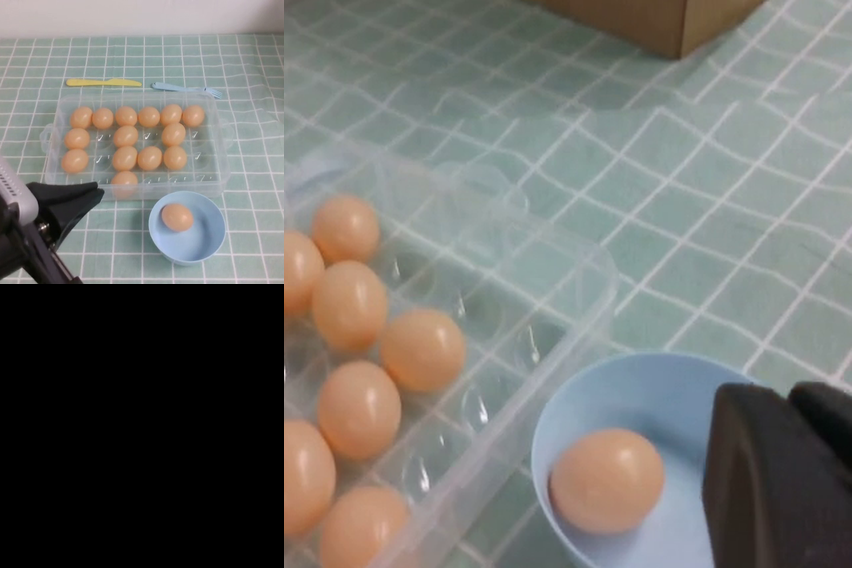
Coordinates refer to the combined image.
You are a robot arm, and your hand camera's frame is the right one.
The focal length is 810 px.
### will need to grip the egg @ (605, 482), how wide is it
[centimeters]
4.5 centimeters.

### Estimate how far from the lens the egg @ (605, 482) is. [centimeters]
35.4 centimeters.

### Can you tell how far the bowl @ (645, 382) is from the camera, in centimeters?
40.1 centimeters.

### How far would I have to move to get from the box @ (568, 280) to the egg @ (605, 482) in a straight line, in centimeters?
15.4 centimeters.

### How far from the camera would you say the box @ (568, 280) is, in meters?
0.481 meters.

